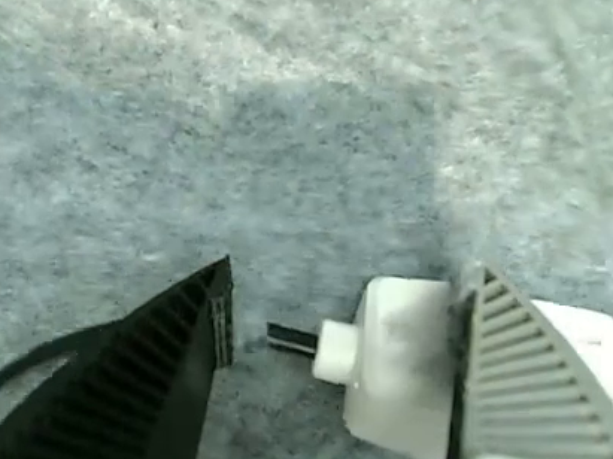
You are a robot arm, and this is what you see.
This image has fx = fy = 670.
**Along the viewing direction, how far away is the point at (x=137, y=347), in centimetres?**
It's roughly 10.5 cm from the lens.

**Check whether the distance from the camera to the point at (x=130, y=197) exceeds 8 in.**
no

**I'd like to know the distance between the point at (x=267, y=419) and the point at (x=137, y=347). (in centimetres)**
Looks like 6.0 cm.

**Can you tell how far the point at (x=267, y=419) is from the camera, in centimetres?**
I'd say 15.6 cm.

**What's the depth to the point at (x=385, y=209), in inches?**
Roughly 5.0 in from the viewpoint.

